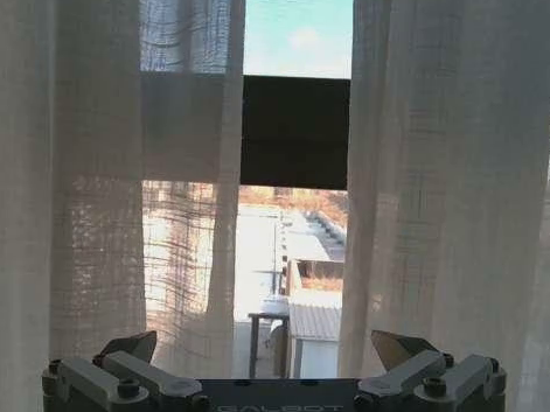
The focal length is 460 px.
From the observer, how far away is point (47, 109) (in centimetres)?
42.0

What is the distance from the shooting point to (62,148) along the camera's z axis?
1.362 feet

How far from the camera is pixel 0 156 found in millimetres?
395

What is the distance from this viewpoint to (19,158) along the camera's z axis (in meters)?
0.402

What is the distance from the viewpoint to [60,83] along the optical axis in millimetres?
417

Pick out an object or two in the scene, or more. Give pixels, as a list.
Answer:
- gap you see rooftops (311, 299)
